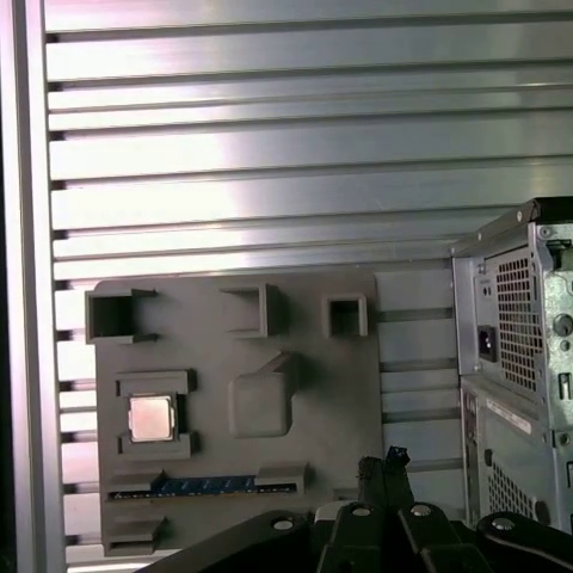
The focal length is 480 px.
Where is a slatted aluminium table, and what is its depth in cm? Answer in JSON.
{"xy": [330, 142], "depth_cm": 38.0}
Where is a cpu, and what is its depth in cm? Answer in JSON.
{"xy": [153, 418], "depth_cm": 35.0}
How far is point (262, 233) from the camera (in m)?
0.377
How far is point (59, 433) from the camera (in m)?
0.370
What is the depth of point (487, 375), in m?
0.338
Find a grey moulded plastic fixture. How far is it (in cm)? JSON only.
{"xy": [318, 382], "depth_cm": 36.8}
